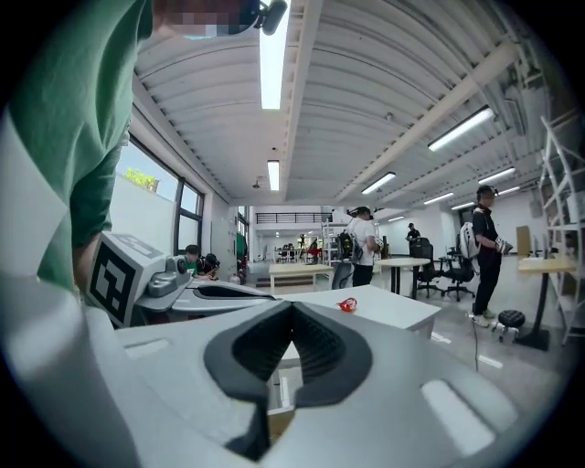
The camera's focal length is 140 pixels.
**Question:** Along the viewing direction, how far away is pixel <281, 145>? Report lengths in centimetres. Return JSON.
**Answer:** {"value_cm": 224}

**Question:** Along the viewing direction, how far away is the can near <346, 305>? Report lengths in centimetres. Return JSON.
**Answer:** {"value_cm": 58}

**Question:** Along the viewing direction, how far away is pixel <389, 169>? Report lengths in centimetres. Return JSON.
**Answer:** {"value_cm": 286}

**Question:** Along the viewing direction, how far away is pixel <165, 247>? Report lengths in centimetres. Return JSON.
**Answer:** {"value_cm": 198}

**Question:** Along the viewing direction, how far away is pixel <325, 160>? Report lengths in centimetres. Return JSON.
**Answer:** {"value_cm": 273}

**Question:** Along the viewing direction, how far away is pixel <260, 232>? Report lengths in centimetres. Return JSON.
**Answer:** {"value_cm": 510}

